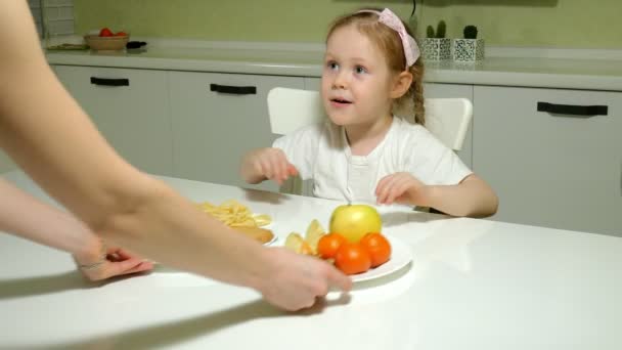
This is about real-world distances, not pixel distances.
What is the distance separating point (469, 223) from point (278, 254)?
22.3 inches

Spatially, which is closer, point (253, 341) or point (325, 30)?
point (253, 341)

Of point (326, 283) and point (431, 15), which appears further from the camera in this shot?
point (431, 15)

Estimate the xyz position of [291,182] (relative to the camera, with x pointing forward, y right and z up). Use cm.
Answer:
(202, -5, -2)

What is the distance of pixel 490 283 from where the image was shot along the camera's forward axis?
3.86 feet

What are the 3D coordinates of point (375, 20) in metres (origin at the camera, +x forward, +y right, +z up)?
(1.85, 0.15, 0.36)

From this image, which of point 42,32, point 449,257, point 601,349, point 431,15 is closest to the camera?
point 601,349

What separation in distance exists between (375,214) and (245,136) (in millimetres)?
1920

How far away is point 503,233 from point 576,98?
1.32 m

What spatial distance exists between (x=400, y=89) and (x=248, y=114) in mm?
1352

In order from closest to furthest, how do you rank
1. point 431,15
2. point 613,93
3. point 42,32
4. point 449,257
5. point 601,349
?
point 601,349
point 449,257
point 613,93
point 431,15
point 42,32

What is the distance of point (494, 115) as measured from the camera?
2.70 m

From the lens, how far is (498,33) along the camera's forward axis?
3145 mm

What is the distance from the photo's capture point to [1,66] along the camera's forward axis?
0.67m

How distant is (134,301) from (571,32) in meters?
2.37

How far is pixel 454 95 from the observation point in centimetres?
276

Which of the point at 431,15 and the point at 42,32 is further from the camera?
the point at 42,32

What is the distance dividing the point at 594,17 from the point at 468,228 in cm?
185

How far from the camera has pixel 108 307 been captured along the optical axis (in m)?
1.13

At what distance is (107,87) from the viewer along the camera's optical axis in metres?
3.57

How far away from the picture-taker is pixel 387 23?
1.84m

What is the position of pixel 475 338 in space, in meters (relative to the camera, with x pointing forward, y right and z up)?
(1.00, 0.21, -0.21)

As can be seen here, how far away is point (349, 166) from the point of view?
6.21ft
